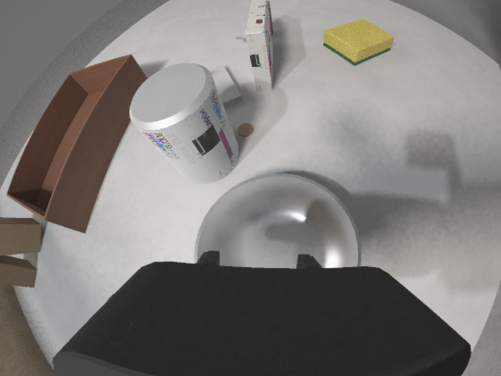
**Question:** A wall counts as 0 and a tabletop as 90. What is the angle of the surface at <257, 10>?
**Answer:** 90°.

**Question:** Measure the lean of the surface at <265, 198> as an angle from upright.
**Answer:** 48°.

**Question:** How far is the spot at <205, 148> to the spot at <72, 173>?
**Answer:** 7 inches.

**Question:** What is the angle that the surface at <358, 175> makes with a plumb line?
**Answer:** 90°.

